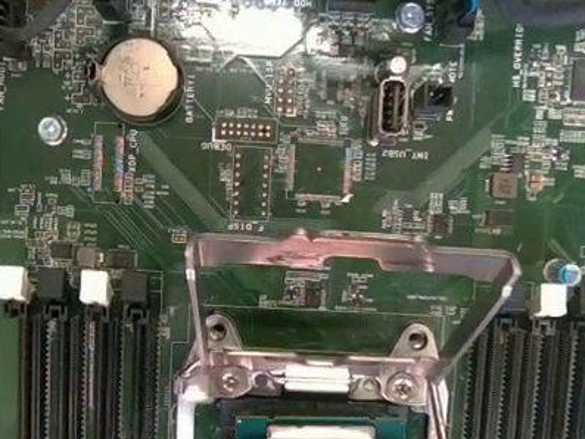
How distant is the surface at column 336, row 117 from the coin battery at column 139, row 80? Round it. Tell me briefly. Answer: roughly 5 cm
What is the distance between the camera and the surface at column 464, row 249? Round it. Answer in a sentence. Answer: The depth is 16 cm.
Which would the camera see as farther away: the green motherboard at column 522, row 137 or the surface at column 86, row 302? Tell me briefly. Answer: Farther: the green motherboard at column 522, row 137
Is the surface at column 545, row 37 more than 10 cm from where the picture was taken? Answer: yep
distance from the surface at column 545, row 37 to the green motherboard at column 522, row 137? Round it. Answer in a sentence. Answer: They're about 3 cm apart.
